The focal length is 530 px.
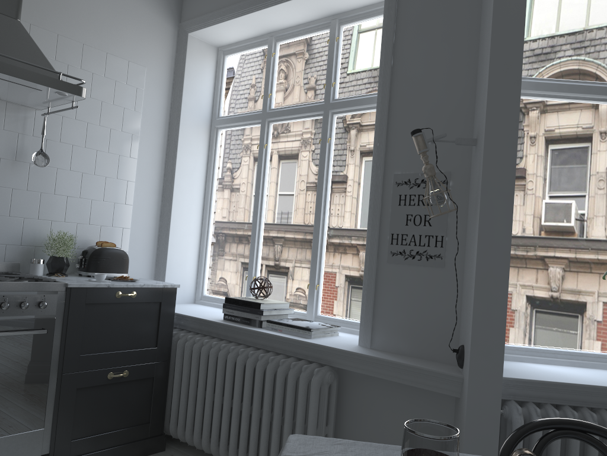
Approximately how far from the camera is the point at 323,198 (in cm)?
340

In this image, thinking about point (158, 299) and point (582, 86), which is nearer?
point (582, 86)

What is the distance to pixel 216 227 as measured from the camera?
4081 mm

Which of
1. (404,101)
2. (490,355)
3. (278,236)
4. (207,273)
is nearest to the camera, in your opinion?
(490,355)

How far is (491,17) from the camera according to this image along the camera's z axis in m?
2.20

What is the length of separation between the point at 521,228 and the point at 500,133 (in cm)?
79

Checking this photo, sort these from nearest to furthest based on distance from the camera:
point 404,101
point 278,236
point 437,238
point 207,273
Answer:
point 437,238
point 404,101
point 278,236
point 207,273

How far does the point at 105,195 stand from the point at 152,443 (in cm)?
164

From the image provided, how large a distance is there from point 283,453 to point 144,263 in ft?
9.52

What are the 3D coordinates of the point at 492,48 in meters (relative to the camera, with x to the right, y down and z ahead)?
(0.78, -0.73, 2.16)

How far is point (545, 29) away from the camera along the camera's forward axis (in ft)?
9.15

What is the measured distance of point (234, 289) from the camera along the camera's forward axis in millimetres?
3887

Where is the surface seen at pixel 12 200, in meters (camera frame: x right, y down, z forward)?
(-1.73, -0.16, 3.12)

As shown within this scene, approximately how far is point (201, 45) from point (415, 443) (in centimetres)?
386

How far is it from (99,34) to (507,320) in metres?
3.10

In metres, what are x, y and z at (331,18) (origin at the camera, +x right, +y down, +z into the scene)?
(0.18, -1.39, 3.48)

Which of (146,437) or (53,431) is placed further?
(146,437)

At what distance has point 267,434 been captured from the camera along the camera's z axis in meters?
2.80

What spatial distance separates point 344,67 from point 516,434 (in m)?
2.60

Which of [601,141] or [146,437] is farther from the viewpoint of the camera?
[146,437]

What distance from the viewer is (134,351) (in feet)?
10.1

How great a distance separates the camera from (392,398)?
2604mm

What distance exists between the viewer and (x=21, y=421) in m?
2.62
